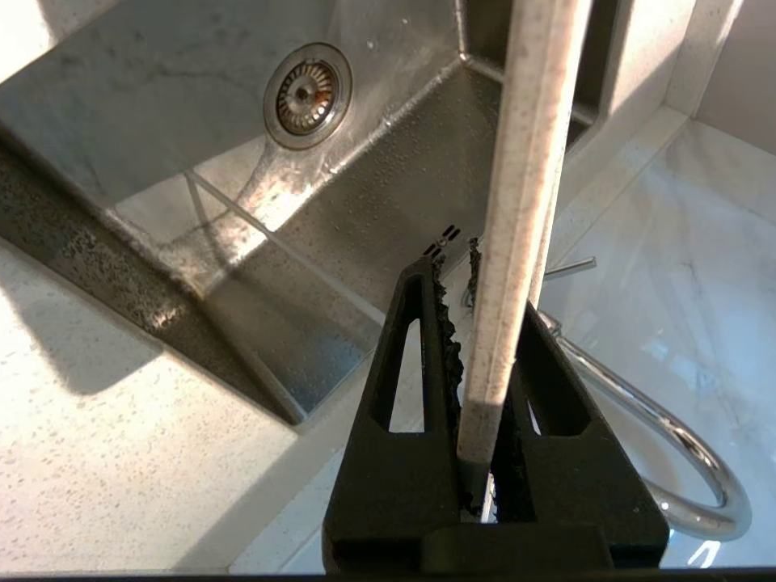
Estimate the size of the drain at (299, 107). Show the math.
Actual span: about 11.4 cm
Opposite edges: (277, 142), (338, 51)
Span in the image = sqrt((338 - 277)^2 + (142 - 51)^2) = 110 px
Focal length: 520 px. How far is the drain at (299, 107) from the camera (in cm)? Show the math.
Distance = focal length * actual span / span in the image = 520 * 11.4 / 110 = 53.9 cm
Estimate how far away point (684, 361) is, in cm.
58.3
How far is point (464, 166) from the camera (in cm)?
62.4
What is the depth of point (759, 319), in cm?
59.3
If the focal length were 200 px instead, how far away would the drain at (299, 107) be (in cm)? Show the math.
Distance = focal length * actual span / span in the image = 200 * 11.4 / 110 = 20.7 cm
